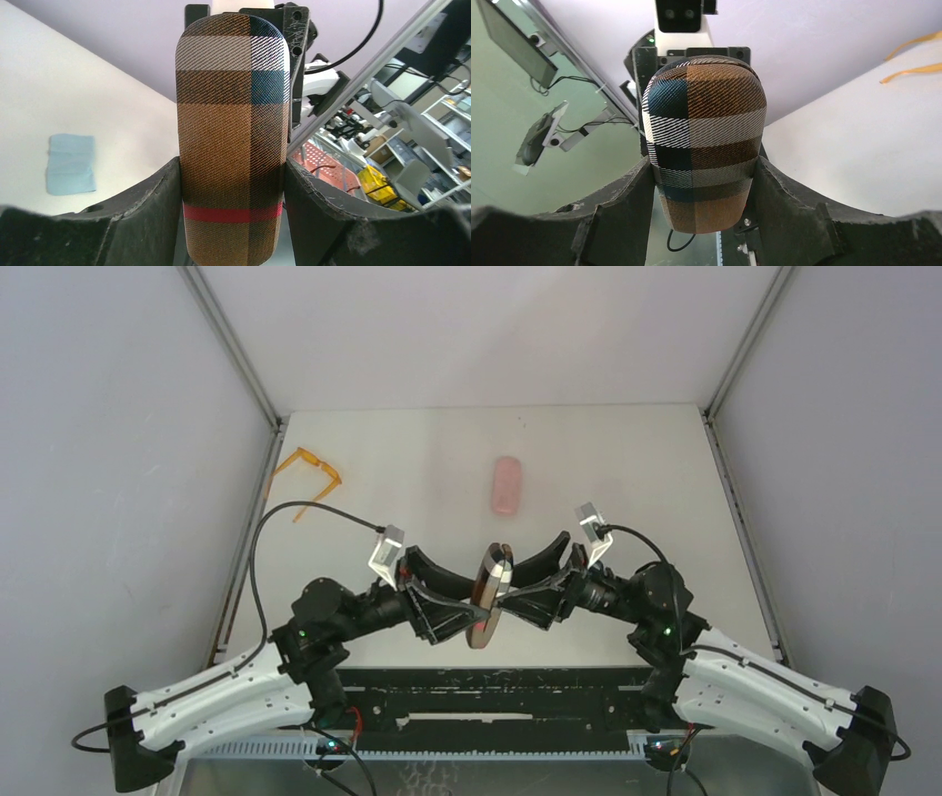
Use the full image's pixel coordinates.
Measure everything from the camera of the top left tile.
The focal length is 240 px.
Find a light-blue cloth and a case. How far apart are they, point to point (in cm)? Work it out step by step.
Light-blue cloth: pixel (70, 165), depth ≈ 42.4 cm
Case: pixel (233, 138), depth ≈ 12.3 cm
Offset in the image plane ≈ 30.0 cm
Depth offset = 42.4 − 12.3 = 30.1 cm
Total distance = √(offset in the image plane² + depth offset²) = √(30.0² + 30.1²) = 42.5 cm
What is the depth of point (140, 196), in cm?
8.6
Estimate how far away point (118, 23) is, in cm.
70.4
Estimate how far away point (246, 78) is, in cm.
11.7
